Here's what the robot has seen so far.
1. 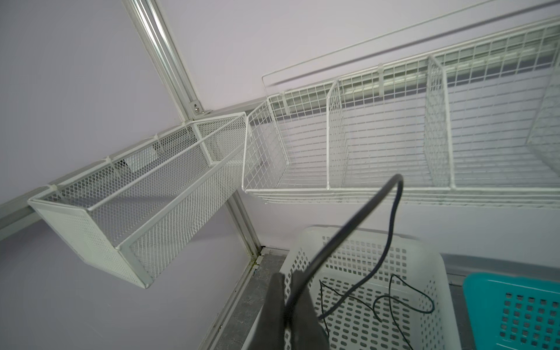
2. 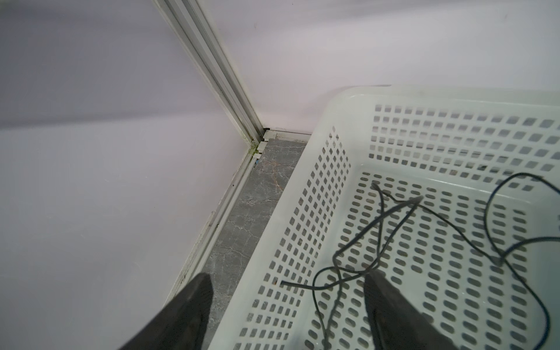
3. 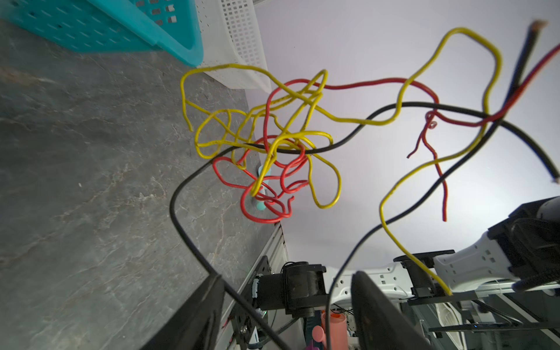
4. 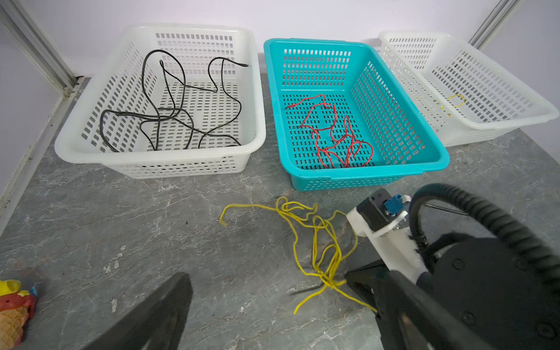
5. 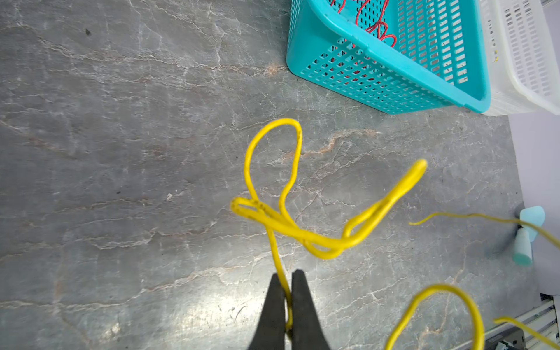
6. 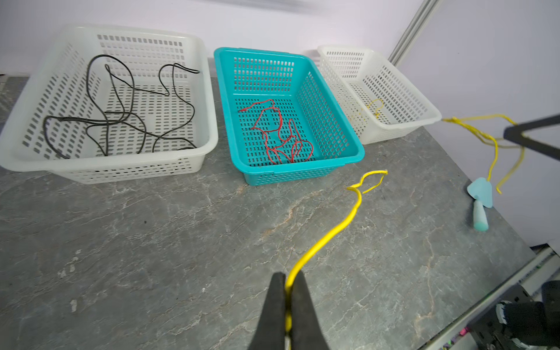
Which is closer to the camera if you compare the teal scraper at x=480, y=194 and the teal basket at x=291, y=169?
the teal basket
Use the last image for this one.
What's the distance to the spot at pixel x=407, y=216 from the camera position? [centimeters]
around 46.9 centimeters
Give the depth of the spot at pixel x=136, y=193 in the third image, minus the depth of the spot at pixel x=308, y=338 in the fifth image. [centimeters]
15.4 centimeters
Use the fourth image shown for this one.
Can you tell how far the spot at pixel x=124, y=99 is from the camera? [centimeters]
around 35.6 centimeters
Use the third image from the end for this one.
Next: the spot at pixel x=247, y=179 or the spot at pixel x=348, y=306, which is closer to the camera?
the spot at pixel x=348, y=306
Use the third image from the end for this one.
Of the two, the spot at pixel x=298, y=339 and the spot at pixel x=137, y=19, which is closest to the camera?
the spot at pixel x=298, y=339
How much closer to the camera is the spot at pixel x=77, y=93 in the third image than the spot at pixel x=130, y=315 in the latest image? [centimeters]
9.2 centimeters
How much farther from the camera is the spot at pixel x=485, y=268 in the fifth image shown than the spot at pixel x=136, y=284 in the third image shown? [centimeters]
17.9 centimeters
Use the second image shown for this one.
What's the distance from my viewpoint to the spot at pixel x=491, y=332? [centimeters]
around 17.5 centimeters
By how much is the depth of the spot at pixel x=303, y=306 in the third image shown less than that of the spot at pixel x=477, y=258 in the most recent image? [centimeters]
10.2 centimeters
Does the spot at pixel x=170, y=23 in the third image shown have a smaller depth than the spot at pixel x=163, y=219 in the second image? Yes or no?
yes
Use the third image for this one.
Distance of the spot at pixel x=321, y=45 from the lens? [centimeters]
around 65.7 centimeters
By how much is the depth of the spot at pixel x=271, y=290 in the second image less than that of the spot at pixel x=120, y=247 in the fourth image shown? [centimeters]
9.9 centimeters
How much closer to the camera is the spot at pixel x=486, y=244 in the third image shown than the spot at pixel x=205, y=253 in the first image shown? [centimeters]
18.0 centimeters
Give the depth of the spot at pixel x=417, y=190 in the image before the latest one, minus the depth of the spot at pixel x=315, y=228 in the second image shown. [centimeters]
8.9 centimeters
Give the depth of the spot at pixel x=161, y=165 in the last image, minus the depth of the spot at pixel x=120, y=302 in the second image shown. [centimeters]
6.1 centimeters
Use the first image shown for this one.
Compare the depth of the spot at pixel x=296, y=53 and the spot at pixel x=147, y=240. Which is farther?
the spot at pixel x=296, y=53
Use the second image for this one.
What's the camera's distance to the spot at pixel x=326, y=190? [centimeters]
around 24.1 centimeters
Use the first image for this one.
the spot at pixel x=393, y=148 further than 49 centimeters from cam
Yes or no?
no
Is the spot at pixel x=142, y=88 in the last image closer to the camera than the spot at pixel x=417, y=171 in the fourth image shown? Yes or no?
no
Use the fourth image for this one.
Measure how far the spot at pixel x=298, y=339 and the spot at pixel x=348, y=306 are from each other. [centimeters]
around 7.9 centimeters
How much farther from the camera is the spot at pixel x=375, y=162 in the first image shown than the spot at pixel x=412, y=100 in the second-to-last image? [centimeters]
11.4 centimeters
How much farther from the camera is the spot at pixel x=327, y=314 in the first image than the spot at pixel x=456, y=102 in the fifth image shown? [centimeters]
18.6 centimeters
